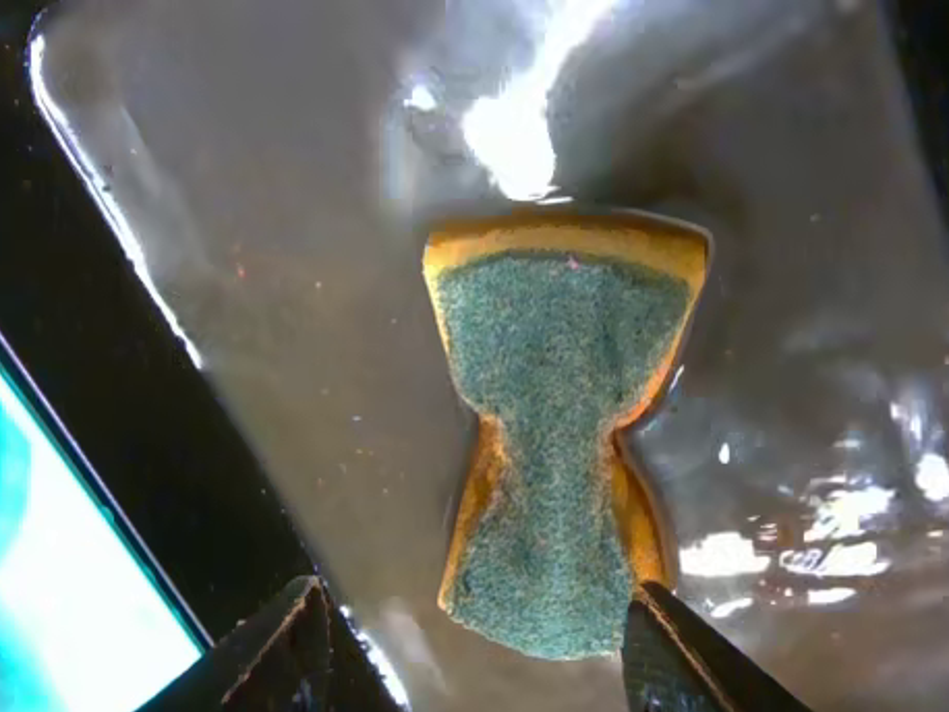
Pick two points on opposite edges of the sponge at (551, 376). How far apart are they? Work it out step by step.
True span ≈ 9.7 cm
Endpoints: (519, 650), (572, 208)
Apparent span = √((572 - 519)² + (650 - 208)²) = 445 px
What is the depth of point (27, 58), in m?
0.149
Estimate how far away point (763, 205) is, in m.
0.133
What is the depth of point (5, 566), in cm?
22.6
